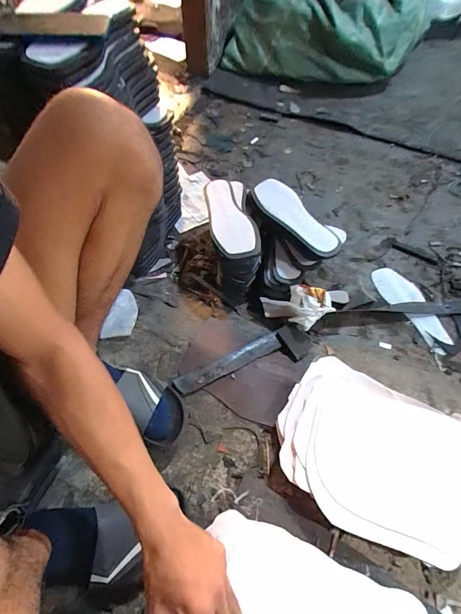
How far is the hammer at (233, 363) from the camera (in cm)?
65.6
